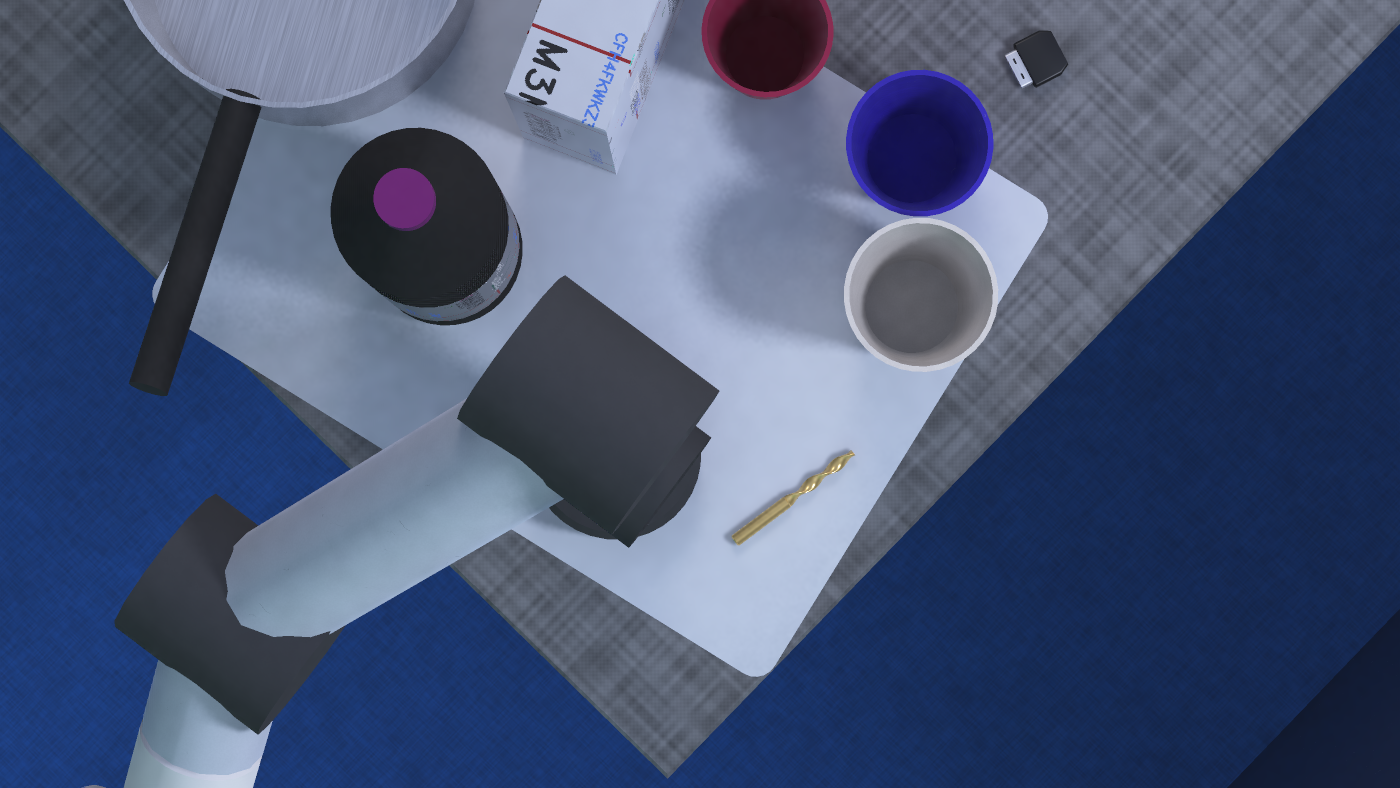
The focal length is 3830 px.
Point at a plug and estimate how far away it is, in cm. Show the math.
Location: (1036, 59)
Endpoints: (1012, 71), (1059, 48)
Size in the image = sqrt((1059 - 1012)^2 + (71 - 48)^2) = 52 px
Physical size ≈ 3.0 cm
Depth = focal length * physical size / size in the image = 3830 * 3.0 / 52 = 221.0 cm
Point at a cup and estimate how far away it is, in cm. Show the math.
Location: (919, 143)
Endpoints: (846, 143), (992, 143)
Size in the image = 992 - 846 = 146 px
Physical size ≈ 8.1 cm
Depth = focal length * physical size / size in the image = 3830 * 8.1 / 146 = 212.5 cm
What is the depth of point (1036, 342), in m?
2.203
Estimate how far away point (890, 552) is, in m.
2.883
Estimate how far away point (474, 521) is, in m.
1.604
